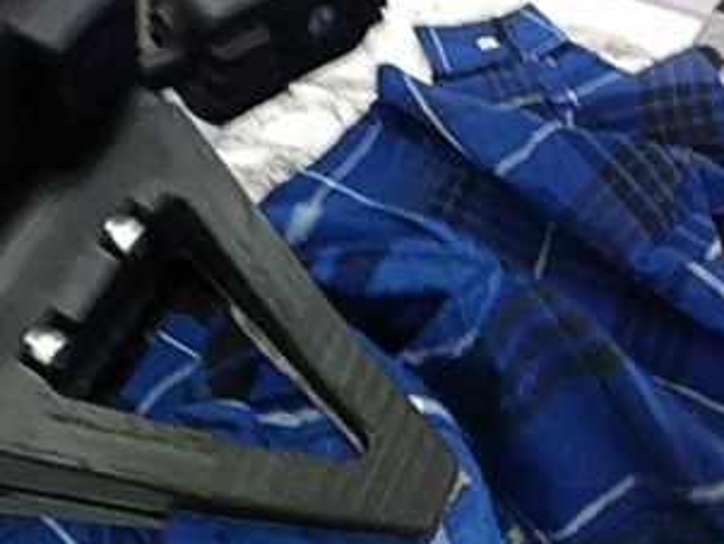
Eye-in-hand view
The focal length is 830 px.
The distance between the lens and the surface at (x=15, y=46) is 4.1 in.
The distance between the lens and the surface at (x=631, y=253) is 13.2 in.
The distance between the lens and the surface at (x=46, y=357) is 4.2 in.
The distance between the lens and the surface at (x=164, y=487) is 4.3 in.
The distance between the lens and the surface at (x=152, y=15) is 6.1 in.
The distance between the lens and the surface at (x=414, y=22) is 23.7 in.
